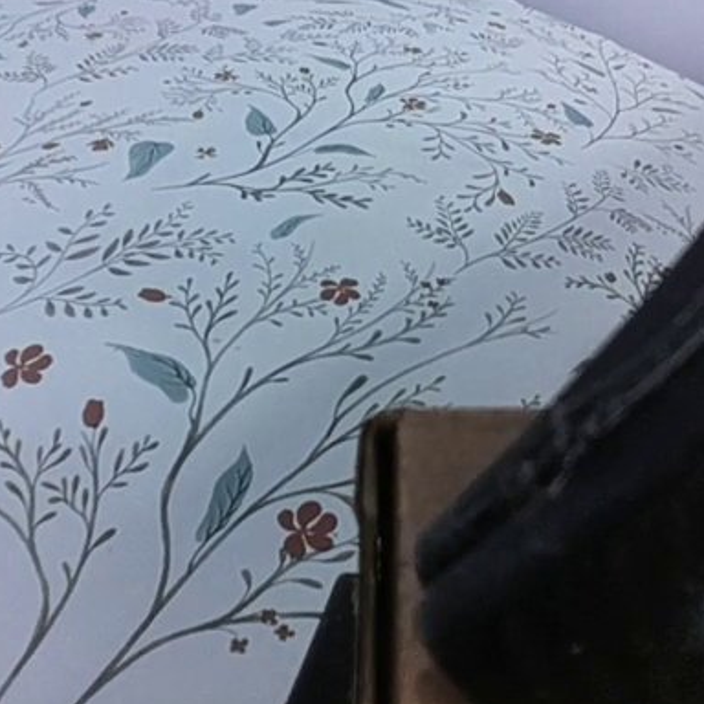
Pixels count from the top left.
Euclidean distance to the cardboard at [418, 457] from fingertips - 5.6 centimetres
